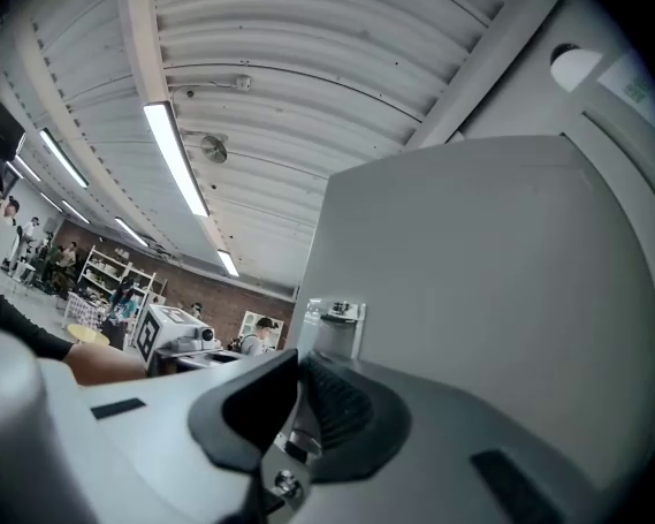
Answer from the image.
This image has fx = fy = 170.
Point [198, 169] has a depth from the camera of 4.8 ft.
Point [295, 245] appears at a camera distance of 8.5 ft.
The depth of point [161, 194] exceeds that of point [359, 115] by 2.8 ft.
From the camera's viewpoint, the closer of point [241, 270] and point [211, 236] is point [211, 236].
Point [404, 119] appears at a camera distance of 3.0 ft.
